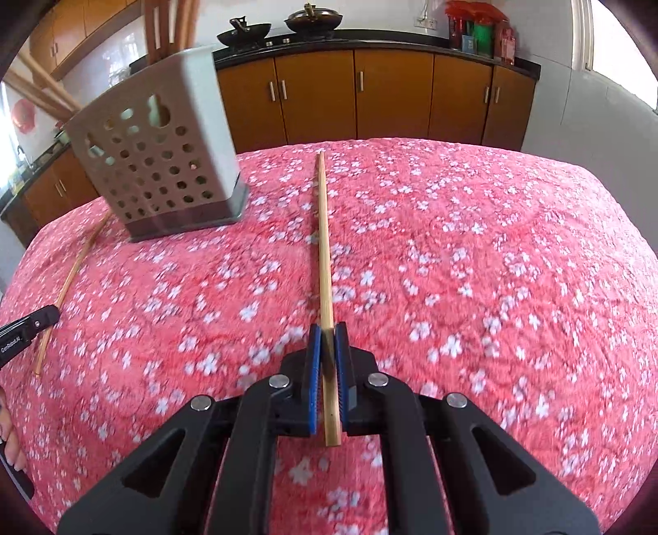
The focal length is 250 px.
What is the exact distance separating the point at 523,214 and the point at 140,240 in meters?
0.372

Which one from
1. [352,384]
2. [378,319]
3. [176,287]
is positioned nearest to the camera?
[352,384]

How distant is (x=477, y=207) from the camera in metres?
0.195

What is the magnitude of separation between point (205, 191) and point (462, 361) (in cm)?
20.8

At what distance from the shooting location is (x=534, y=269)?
145mm

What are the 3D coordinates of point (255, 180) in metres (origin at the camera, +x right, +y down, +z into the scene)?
(-0.073, -0.088, 0.238)

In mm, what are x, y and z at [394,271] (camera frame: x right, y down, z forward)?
(41, 2, 155)

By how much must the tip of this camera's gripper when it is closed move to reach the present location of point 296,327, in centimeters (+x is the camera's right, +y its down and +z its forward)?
(-1.8, -0.4, 0.5)

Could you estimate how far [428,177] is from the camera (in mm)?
225

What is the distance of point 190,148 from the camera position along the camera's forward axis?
0.469ft

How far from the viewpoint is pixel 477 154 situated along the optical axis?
267 millimetres

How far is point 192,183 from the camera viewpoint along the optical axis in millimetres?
166

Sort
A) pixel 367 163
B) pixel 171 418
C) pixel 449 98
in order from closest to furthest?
pixel 171 418, pixel 367 163, pixel 449 98

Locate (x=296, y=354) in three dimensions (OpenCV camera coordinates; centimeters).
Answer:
(-1.3, 3.5, 9.8)

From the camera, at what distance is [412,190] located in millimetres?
211

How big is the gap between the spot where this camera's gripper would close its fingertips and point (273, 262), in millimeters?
66

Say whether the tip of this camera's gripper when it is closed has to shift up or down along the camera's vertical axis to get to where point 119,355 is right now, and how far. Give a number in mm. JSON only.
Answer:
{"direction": "down", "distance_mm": 23}

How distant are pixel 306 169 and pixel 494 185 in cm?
20.2

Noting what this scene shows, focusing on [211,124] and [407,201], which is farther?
[407,201]

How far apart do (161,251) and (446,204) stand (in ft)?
0.813

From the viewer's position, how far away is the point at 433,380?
0.358 feet

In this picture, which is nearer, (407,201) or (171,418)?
(171,418)

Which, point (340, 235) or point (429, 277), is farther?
point (340, 235)

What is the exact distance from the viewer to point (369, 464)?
0.284 ft

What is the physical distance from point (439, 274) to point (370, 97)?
4.138ft

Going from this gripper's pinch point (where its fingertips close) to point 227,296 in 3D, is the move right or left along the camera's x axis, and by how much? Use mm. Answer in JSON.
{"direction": "left", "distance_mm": 64}

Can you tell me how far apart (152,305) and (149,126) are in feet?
0.411
